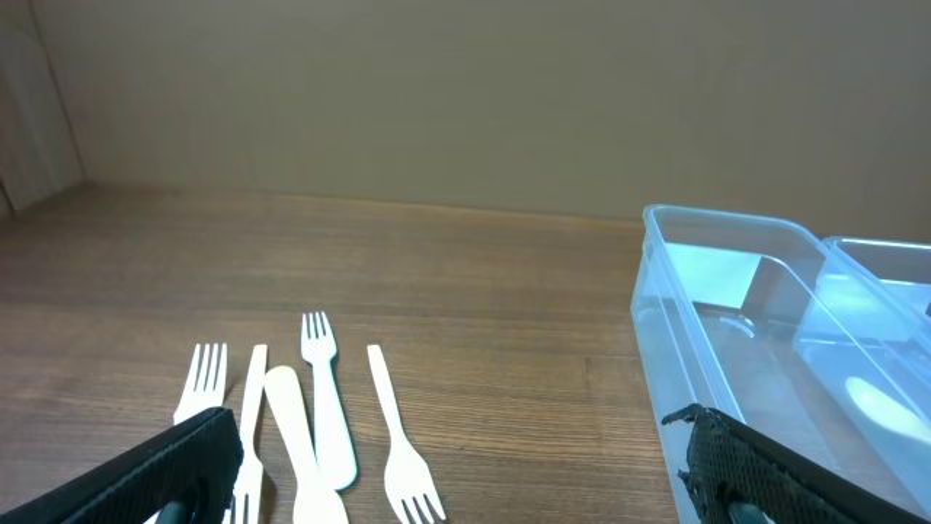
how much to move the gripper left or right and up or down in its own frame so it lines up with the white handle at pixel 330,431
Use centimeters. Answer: left 8.4, down 15.0
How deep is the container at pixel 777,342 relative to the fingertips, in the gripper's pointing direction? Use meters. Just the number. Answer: 0.266
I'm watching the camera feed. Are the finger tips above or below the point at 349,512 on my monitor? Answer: above
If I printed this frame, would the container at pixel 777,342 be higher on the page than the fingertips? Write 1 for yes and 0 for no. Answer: 1
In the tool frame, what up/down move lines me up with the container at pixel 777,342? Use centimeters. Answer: down 16.9
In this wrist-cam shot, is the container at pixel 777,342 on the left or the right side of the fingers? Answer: right
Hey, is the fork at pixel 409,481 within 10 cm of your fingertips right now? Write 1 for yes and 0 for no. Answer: 0
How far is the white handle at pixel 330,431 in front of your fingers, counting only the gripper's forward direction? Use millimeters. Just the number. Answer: 146
